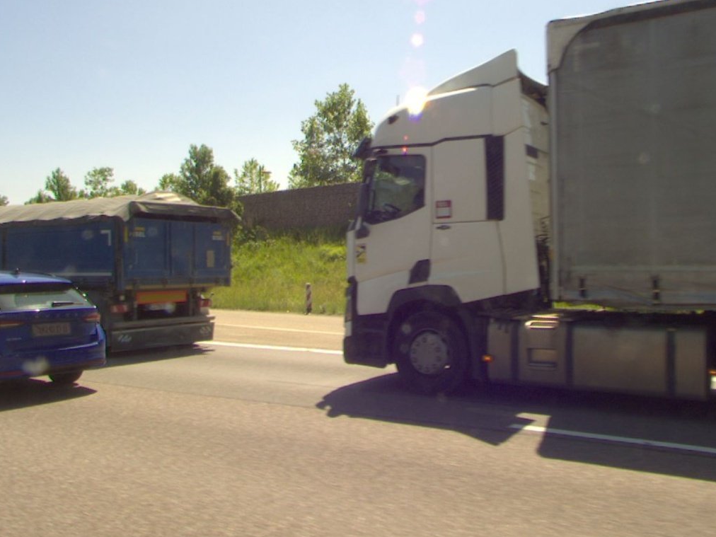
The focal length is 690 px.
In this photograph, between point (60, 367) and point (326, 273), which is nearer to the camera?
point (60, 367)

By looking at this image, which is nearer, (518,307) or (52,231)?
(518,307)

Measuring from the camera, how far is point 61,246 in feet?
41.1

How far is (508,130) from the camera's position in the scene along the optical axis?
7.56 metres

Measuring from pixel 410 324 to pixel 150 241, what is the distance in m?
5.68

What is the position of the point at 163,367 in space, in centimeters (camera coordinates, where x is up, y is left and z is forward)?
(-145, 297, 1074)

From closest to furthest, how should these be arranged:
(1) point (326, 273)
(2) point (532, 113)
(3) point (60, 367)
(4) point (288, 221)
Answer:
(3) point (60, 367), (2) point (532, 113), (1) point (326, 273), (4) point (288, 221)

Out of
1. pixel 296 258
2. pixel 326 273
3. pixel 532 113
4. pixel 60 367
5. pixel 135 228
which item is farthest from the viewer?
pixel 296 258

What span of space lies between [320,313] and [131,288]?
12.3 metres

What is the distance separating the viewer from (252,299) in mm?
27091

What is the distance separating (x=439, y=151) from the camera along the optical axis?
807 centimetres

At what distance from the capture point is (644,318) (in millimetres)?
8152

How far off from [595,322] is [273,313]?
679 inches

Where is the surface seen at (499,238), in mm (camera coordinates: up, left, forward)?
(328, -1574, 7649)

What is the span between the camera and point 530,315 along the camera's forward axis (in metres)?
7.76

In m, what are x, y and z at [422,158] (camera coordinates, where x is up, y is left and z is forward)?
(1.26, -0.77, 8.23)

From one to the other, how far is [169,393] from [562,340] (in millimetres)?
4672

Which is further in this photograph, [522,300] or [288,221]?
[288,221]

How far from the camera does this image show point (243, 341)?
1440 cm

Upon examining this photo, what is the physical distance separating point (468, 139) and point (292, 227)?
3003cm

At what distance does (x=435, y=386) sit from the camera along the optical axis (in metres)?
8.10

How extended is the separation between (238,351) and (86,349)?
4691 millimetres

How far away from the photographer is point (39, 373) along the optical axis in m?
7.84
